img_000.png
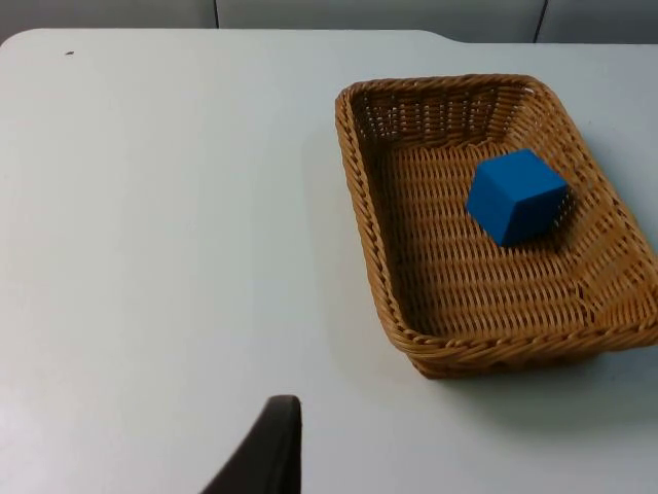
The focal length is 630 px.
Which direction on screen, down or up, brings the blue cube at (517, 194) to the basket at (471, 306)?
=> Down.
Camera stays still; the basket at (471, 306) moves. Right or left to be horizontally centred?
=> Left.
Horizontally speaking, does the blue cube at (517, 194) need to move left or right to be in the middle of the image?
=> Left.
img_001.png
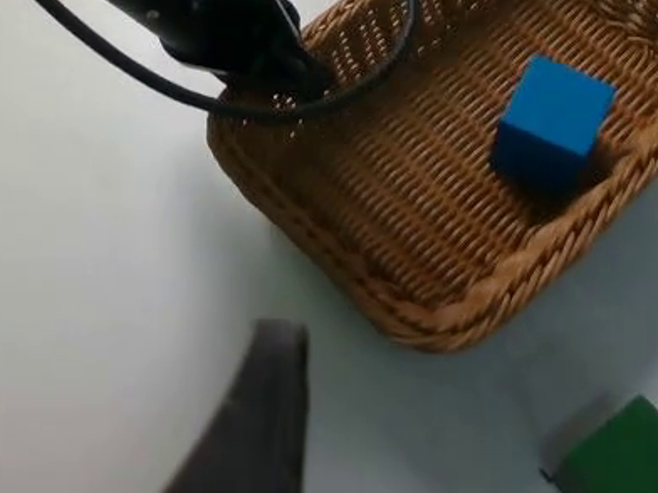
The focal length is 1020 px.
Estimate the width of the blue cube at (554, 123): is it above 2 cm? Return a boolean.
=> True
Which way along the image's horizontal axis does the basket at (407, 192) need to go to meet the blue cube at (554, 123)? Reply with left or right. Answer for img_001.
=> Right.
